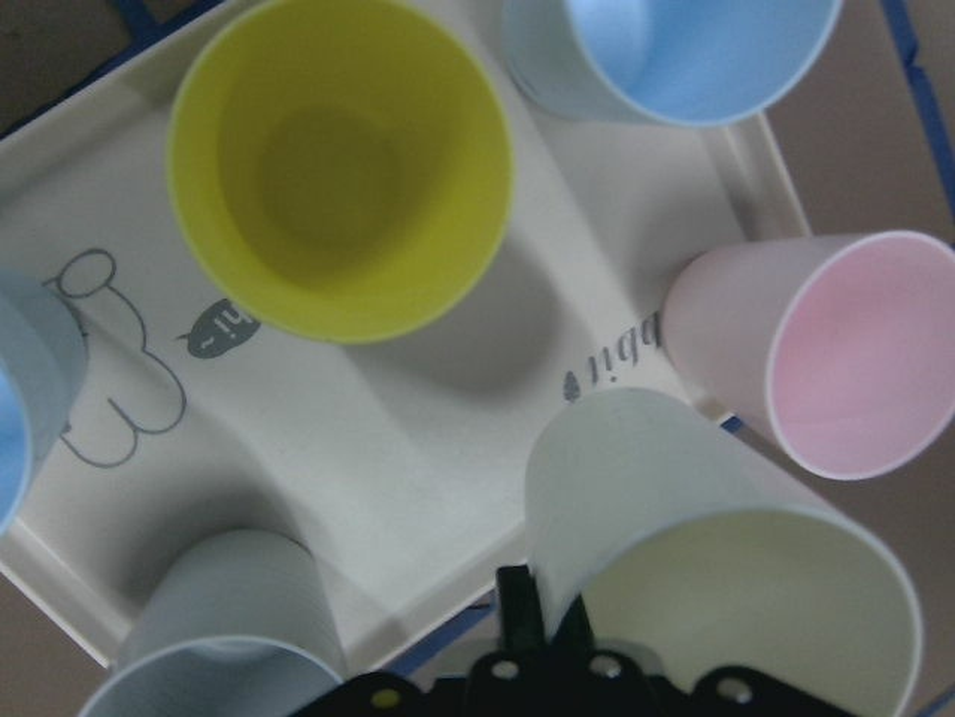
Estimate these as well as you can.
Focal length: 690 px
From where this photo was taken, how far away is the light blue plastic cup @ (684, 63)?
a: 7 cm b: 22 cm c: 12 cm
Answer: b
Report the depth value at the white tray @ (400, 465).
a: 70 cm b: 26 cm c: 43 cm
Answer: b
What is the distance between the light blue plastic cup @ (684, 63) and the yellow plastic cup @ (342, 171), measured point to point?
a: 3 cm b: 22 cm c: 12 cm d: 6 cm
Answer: c
